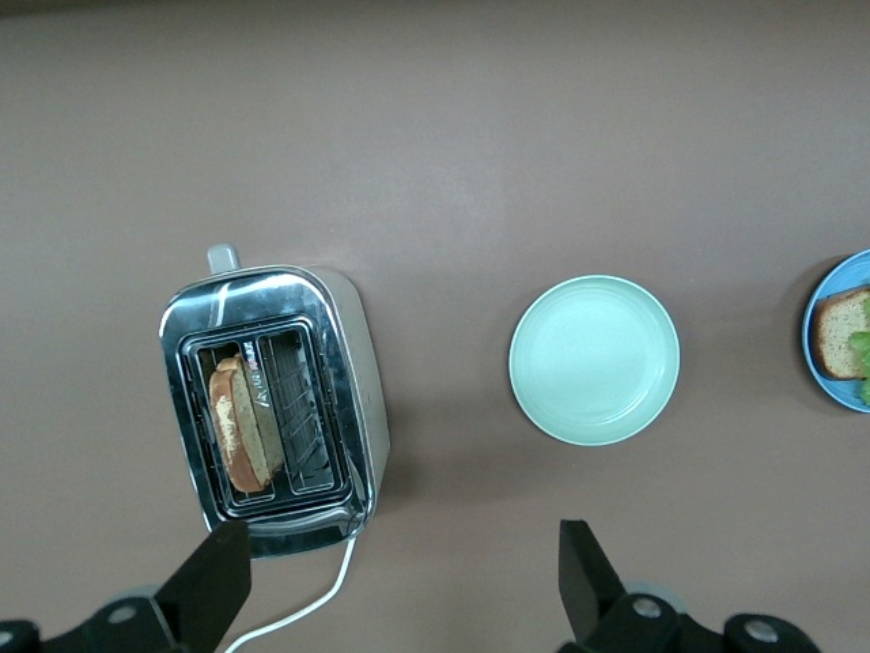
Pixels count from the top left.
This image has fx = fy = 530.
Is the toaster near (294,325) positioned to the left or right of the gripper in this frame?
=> left
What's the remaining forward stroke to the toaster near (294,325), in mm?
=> 274
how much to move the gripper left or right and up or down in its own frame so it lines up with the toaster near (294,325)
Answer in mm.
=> left 110 and up 44
